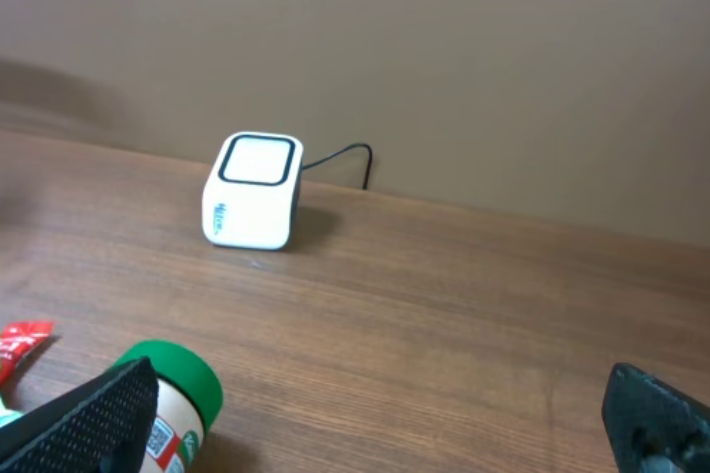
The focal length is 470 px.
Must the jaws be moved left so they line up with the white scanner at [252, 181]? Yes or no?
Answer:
Yes.
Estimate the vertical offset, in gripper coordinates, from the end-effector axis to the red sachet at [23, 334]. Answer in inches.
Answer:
Down by 5.8 inches.
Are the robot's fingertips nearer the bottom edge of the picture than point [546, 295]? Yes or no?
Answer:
Yes.
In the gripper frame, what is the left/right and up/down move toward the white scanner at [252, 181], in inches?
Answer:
Left by 5.3 inches / down by 3.8 inches.
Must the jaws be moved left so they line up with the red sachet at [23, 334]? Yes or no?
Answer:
Yes.
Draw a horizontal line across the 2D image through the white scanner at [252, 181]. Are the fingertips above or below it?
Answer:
Below.
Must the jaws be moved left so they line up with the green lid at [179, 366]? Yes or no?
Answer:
Yes.
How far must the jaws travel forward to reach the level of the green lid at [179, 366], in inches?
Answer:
4.7 inches.
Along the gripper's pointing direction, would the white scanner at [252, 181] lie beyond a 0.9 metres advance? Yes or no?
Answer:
No.
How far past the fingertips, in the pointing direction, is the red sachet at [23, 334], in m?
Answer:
0.194 metres.
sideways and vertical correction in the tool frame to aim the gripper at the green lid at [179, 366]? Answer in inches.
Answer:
Left by 4.3 inches / down by 4.2 inches.
